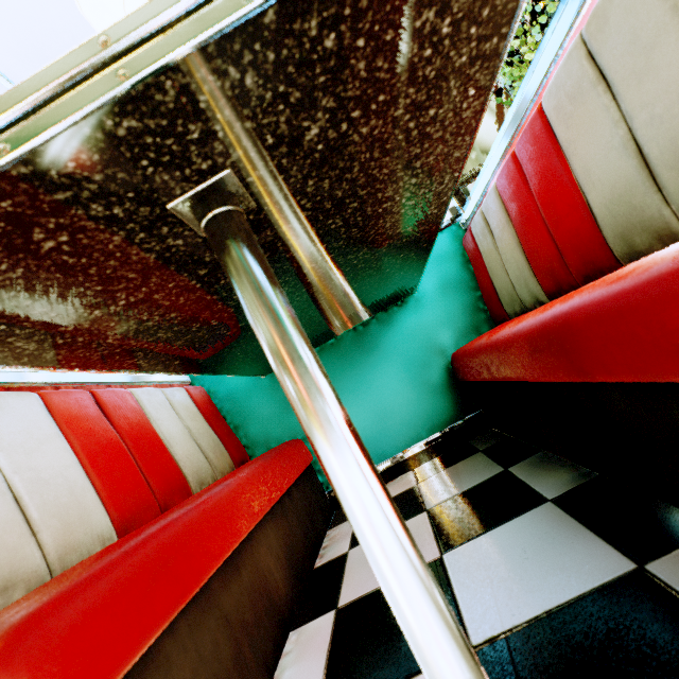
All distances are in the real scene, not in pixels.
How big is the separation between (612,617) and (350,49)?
90cm

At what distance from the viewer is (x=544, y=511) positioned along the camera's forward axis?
0.89m

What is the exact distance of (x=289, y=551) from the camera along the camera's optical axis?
3.93 feet

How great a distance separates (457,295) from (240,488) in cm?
151

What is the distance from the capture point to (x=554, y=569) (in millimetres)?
694

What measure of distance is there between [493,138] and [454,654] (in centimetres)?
238

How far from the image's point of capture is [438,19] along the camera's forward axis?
1.37ft

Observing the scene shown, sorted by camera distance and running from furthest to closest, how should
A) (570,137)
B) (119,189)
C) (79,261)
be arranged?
(570,137), (79,261), (119,189)

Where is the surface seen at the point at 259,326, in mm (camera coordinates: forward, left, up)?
(456, 108, 18)

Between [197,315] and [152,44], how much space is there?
588 mm

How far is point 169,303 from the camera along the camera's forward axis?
0.72 m

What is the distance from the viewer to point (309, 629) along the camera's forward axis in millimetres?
937

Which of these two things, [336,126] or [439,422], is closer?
[336,126]

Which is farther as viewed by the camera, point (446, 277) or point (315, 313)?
point (446, 277)

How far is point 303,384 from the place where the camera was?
0.43m

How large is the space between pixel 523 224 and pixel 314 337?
3.36 ft

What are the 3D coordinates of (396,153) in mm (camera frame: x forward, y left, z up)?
(627, -105, 344)

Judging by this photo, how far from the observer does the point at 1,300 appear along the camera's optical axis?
48cm

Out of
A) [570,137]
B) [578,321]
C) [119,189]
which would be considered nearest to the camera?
[119,189]

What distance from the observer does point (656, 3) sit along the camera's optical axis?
610mm

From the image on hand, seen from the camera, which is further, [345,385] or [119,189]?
[345,385]

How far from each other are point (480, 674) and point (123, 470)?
116 cm

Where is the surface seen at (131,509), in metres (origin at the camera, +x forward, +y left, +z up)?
(1.07, 0.66, -0.54)
